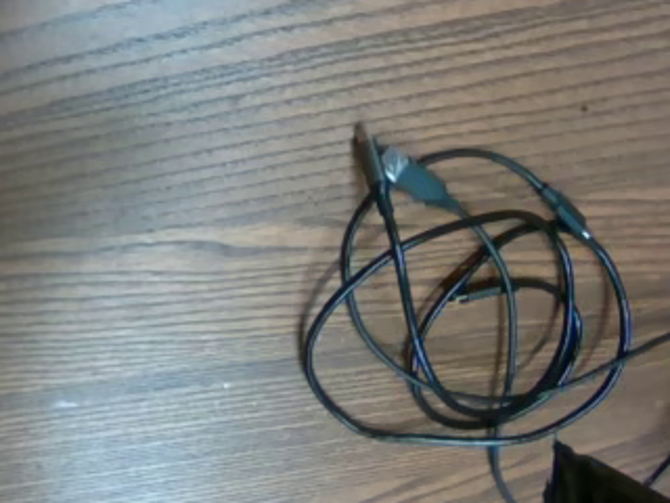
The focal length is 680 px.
Question: What's the front-to-back distance from the spot at <229, 156> to the spot at <467, 380>, relative to the camera? Give it in mm. A rough figure will do.
Answer: Around 94 mm deeper.

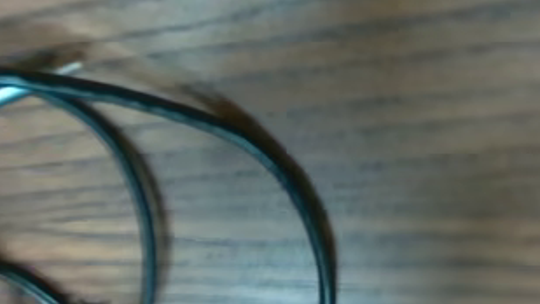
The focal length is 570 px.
Question: What's the front-to-back distance from the spot at <282, 21> to the spot at <37, 292>, relative to the camera? Give it in mm. A rough figure will do.
Answer: Around 38 mm deeper.

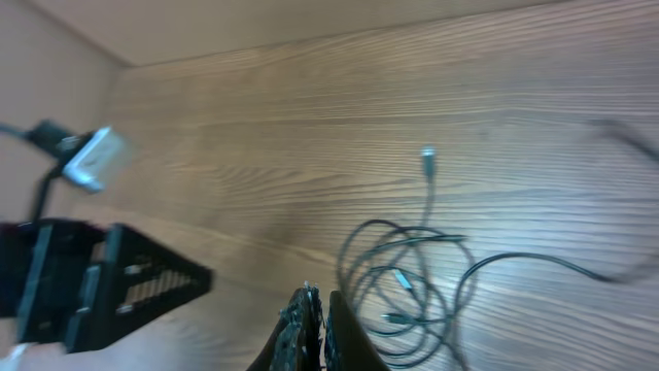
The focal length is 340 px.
Question: What's the front-to-back distance from the spot at <459, 256> to the spot at <372, 184>, relative to the camera? Give it in mm. A rough figure will do.
Answer: Around 77 mm deeper.

